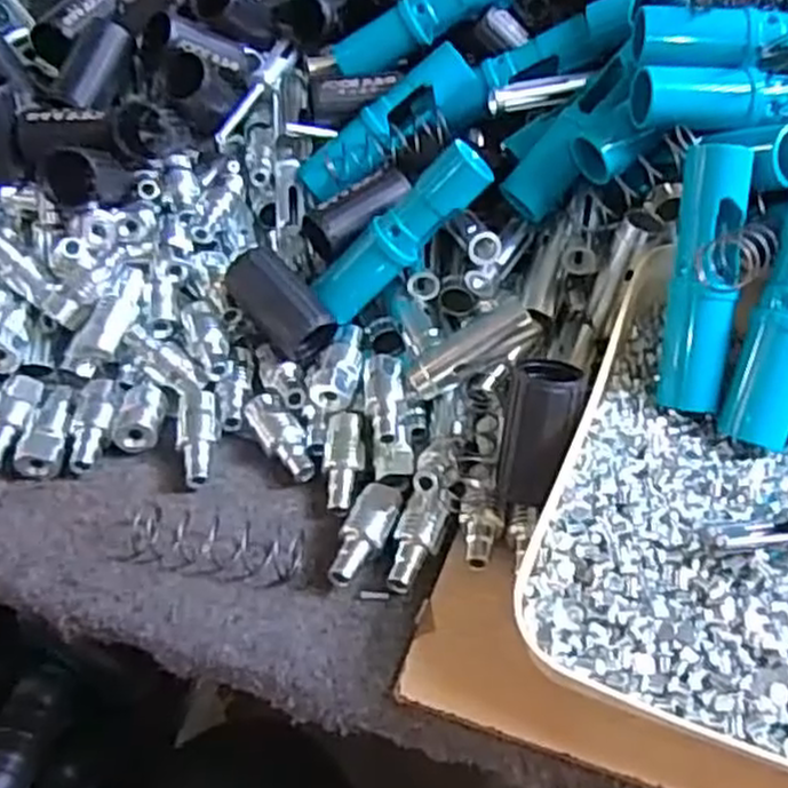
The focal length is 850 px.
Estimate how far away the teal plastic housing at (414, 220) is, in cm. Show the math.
Endpoints: (326, 311), (481, 156)
True size ≈ 12.0 cm
Apparent size = √((481 - 326)² + (311 - 156)²) = 219 px
Distance from the camera = focal length · true size / apparent size = 850 · 12.0 / 219 = 46.6 cm
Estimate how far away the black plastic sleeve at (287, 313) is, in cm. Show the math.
Endpoints: (238, 256), (320, 351)
True size ≈ 6.9 cm
Apparent size = √((320 - 238)² + (351 - 256)²) = 125 px
Distance from the camera = focal length · true size / apparent size = 850 · 6.9 / 125 = 46.9 cm
